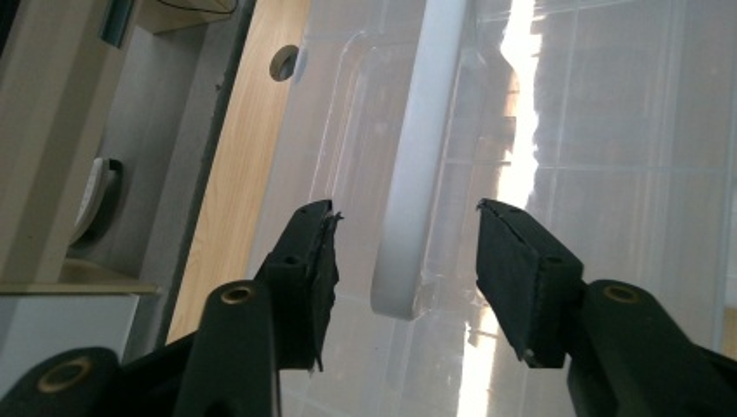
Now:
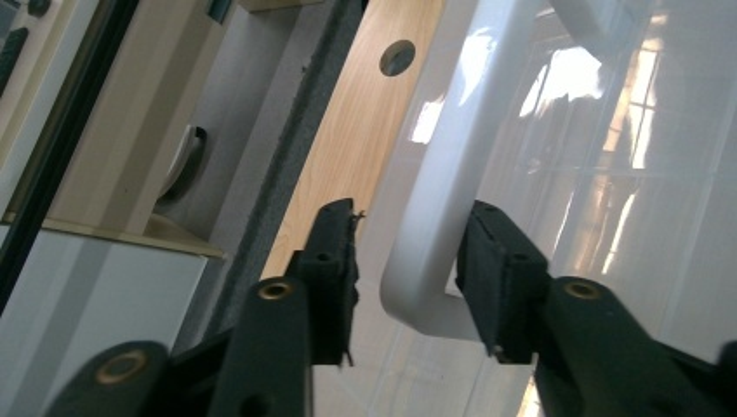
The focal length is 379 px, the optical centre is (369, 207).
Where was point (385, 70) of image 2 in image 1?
[276, 76]
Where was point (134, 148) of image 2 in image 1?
[34, 189]
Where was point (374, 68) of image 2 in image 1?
[265, 75]
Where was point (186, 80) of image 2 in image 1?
[87, 110]
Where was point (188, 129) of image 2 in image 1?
[99, 162]
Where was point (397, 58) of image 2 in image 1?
[286, 63]
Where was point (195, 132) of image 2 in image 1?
[109, 165]
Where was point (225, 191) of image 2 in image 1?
[150, 223]
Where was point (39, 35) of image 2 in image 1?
out of view
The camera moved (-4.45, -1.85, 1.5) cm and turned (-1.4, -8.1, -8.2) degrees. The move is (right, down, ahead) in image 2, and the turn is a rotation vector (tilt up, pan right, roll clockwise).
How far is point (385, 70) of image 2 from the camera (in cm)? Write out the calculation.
In image 1: (276, 76)
Lens distortion: small
With the camera's turn undone = (276, 76) rotated by (1.4, 8.1, 8.2) degrees = (350, 60)
Parallax in x = 350 - 385 = -35 px
Pixels from centre = 350 - 369 = -19 px
Depth = (focal length * move right - pixels from centre * move ahead) / parallax = (379 * (-4.45) - (-19) * 1.5) / (-35) = (-1686.55 - (-28.5)) / (-35) = -1658.05 / (-35) = 47.4 cm
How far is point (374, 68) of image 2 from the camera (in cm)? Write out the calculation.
In image 1: (265, 75)
Lens distortion: small
With the camera's turn undone = (265, 75) rotated by (1.4, 8.1, 8.2) degrees = (340, 58)
Parallax in x = 340 - 374 = -34 px
Pixels from centre = 340 - 369 = -29 px
Depth = (focal length * move right - pixels from centre * move ahead) / parallax = (379 * (-4.45) - (-29) * 1.5) / (-34) = (-1686.55 - (-43.5)) / (-34) = -1643.05 / (-34) = 48.3 cm
